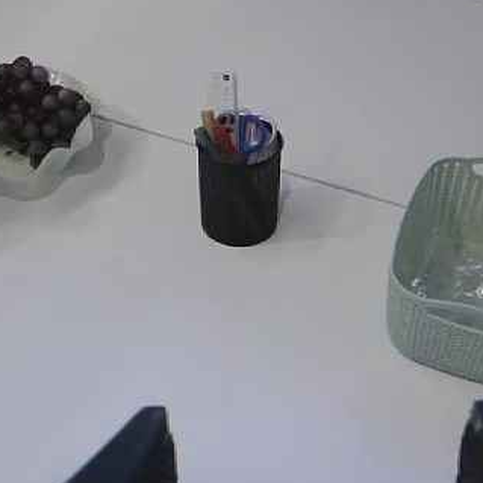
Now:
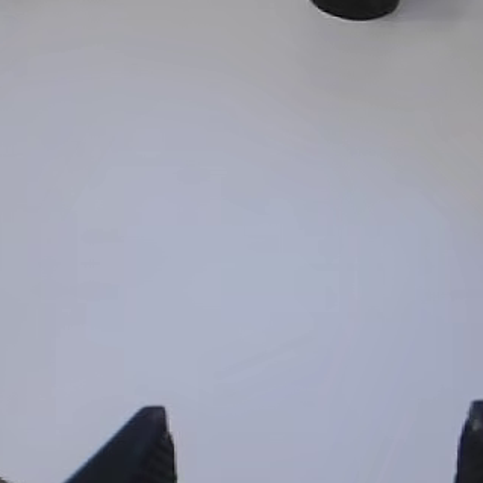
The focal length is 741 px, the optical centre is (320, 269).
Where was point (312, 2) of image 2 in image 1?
[207, 234]
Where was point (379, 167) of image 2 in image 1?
[268, 387]
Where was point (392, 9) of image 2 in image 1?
[273, 233]
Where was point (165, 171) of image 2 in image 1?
[93, 415]
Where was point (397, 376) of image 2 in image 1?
out of view
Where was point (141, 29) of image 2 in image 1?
[64, 277]
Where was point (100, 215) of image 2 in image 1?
[42, 465]
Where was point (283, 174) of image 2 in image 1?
[191, 404]
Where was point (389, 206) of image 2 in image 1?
[277, 423]
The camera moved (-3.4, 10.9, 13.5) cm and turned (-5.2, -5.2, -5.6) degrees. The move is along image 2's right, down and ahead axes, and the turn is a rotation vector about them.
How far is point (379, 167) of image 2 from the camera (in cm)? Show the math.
Match in image 1: (268, 387)
Lens distortion: small
Without the rotation = (268, 387) rotated by (5.2, 5.2, 5.6) degrees = (328, 316)
Shift in y = 316 - 167 = 149 px
Pixels from centre = 316 - 269 = 47 px
Depth = (focal length * move down - pixels from centre * move ahead) / shift = (741 * 10.9 - 47 * 13.5) / 149 = (8076.9 - 634.5) / 149 = 7442.4 / 149 = 49.9 cm
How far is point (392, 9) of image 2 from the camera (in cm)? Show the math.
Match in image 1: (273, 233)
Lens distortion: small
Without the rotation = (273, 233) rotated by (5.2, 5.2, 5.6) degrees = (347, 164)
Shift in y = 164 - 9 = 155 px
Pixels from centre = 164 - 269 = -105 px
Depth = (focal length * move down - pixels from centre * move ahead) / shift = (741 * 10.9 - (-105) * 13.5) / 155 = (8076.9 - (-1417.5)) / 155 = 9494.4 / 155 = 61.3 cm
